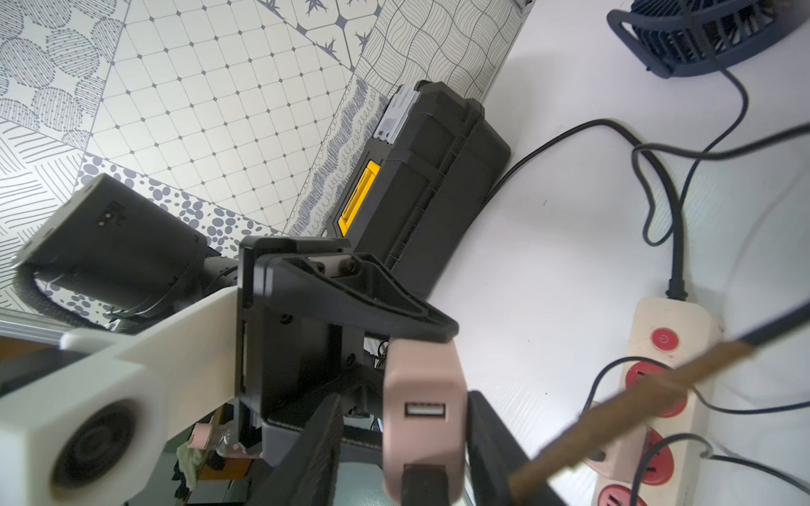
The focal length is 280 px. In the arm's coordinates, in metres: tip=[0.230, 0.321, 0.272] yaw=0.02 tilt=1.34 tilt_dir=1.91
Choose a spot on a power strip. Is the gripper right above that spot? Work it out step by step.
Power strip: at (676, 329)
Spot straight below the gripper: (667, 466)
Error right in the image ≈ 0.049 m
Error up in the image ≈ 0.078 m
Image right, in the arm's axes = (cos(yaw), sin(yaw)) = (cos(0.02), sin(0.02)) = (1.000, 0.020)
Image up, in the arm's axes = (-sin(yaw), cos(yaw)) = (-0.020, 1.000)
Move = error right × image right + error up × image up = 0.049 × (1.000, 0.020) + 0.078 × (-0.020, 1.000) = (0.047, 0.079) m
Goal = tip + move = (0.230, 0.321) + (0.047, 0.079) = (0.277, 0.400) m
Length of the move = √(0.047² + 0.079²) = 0.092 m
Lined up (within 0.02 m)? 0.092 ≥ 0.02, so no
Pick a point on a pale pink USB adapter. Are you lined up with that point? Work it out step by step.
Pale pink USB adapter: at (425, 385)
Spot straight below the gripper: (667, 466)
Error right in the image ≈ 0.016 m (measured in the arm's xy plane; from this camera angle, the point appears left of the landing spot)
Error up in the image ≈ 0.004 m
Image right, in the arm's axes = (cos(yaw), sin(yaw)) = (cos(0.02), sin(0.02)) = (1.000, 0.020)
Image up, in the arm's axes = (-sin(yaw), cos(yaw)) = (-0.020, 1.000)
Move = error right × image right + error up × image up = 0.016 × (1.000, 0.020) + 0.004 × (-0.020, 1.000) = (0.016, 0.004) m
Goal = tip + move = (0.230, 0.321) + (0.016, 0.004) = (0.246, 0.325) m
Length of the move = √(0.016² + 0.004²) = 0.016 m
Lined up (within 0.02 m)? 0.016 < 0.02, so yes
